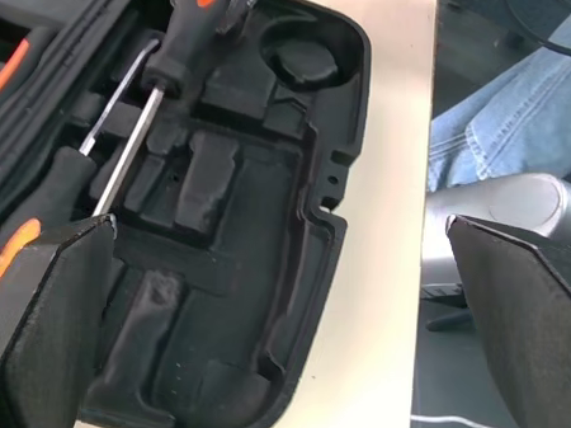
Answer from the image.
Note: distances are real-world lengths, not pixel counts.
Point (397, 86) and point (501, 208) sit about 7.1in from each other.
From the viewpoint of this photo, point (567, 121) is 28.6in away.
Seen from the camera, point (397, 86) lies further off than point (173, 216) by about 3.8in.
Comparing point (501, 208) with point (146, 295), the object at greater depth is point (501, 208).
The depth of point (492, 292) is 3.6in.
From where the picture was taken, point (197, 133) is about 9.2in away.
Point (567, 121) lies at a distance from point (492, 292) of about 29.2in.
